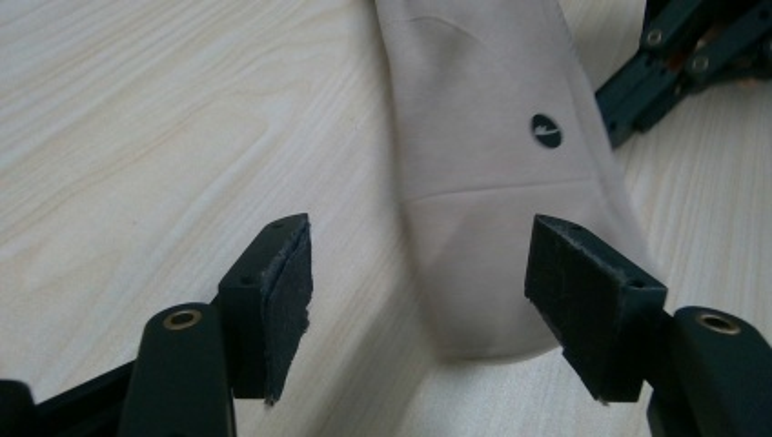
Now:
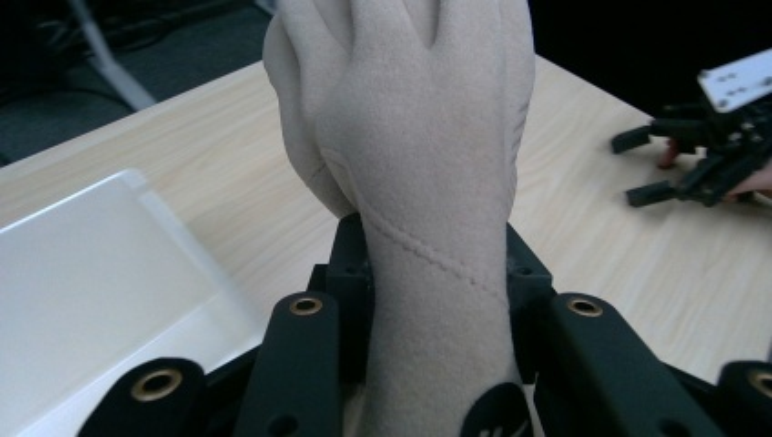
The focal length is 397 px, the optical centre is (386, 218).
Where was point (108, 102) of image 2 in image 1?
out of view
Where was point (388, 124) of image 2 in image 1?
moved
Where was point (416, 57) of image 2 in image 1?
moved
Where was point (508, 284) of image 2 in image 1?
on the gripper
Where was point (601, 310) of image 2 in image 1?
on the gripper
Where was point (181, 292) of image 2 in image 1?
out of view
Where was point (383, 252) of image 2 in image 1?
moved
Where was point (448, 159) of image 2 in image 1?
moved
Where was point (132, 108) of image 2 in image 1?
out of view
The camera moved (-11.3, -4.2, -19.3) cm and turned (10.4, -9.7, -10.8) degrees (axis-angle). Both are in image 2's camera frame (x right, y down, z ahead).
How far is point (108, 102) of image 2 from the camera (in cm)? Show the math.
In image 1: out of view, so can't triangulate
Depth by eye ≈ 129.6 cm
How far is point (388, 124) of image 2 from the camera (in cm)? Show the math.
In image 1: it moved, so can't triangulate
Depth by eye ≈ 8.0 cm
